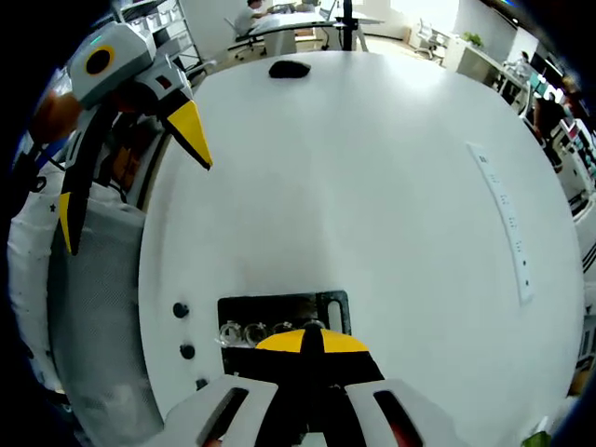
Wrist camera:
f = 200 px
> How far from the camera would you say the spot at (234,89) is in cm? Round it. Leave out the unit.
34
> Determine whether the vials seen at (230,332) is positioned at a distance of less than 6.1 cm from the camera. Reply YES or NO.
NO.
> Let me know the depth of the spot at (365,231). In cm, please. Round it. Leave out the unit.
21
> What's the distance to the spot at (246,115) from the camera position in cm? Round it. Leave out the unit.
30
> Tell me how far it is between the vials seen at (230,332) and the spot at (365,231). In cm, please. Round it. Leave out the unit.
17
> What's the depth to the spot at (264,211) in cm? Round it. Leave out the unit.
23
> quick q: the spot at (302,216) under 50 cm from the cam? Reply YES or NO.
YES.
